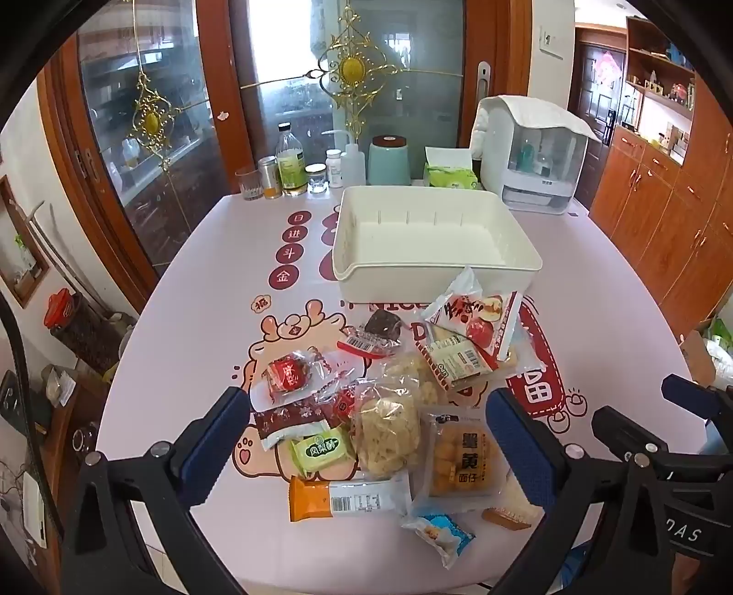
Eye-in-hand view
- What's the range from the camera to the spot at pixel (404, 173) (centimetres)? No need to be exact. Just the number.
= 65
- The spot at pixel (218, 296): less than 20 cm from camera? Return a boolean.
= false
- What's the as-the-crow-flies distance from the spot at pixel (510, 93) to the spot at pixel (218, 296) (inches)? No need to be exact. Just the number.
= 34
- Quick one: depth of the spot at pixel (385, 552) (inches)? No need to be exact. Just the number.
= 8
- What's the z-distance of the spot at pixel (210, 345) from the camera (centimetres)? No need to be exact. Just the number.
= 39
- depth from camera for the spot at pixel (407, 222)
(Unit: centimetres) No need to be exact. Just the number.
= 57
